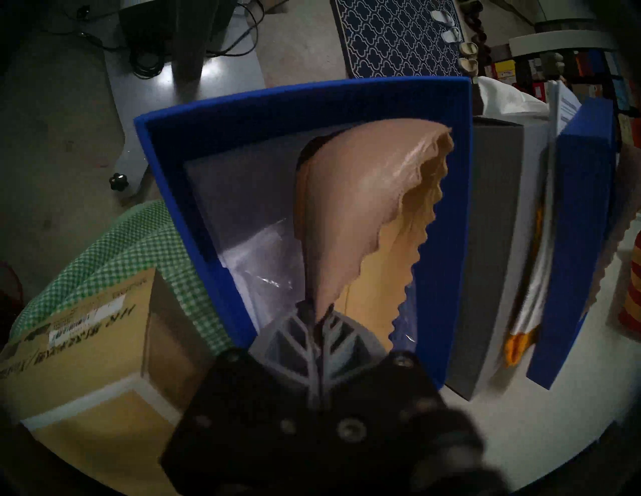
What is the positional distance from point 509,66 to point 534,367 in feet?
7.434

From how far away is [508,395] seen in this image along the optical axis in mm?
287

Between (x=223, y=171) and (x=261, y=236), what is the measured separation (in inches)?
1.94

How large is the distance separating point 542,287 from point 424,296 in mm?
107

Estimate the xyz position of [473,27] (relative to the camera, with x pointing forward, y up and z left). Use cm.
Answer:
(155.8, 178.1, -128.7)

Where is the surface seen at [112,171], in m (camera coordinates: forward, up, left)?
(0.754, 0.254, 0.723)

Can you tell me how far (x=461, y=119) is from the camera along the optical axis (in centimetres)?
13.5

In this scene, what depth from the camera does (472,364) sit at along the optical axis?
0.218 meters

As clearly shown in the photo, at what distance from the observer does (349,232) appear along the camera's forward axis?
9.9 cm

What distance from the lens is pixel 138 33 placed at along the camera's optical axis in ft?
1.882

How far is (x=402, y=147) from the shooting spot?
10.5 cm

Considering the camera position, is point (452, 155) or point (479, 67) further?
point (479, 67)

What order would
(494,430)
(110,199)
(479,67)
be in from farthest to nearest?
(479,67), (110,199), (494,430)

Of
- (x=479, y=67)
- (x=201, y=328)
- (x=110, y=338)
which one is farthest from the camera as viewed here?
(x=479, y=67)

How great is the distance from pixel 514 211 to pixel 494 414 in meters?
0.308

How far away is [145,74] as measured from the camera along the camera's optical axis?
2.236 ft

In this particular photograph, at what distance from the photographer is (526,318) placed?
0.194m

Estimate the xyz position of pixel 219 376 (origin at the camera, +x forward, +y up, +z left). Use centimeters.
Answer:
(6.4, -3.8, 2.7)

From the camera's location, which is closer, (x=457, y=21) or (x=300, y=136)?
(x=300, y=136)

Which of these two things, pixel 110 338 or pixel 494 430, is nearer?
pixel 110 338

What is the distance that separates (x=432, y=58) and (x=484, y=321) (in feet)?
6.066

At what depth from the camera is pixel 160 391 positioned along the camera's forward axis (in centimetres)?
6.6

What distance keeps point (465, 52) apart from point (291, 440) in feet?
7.676
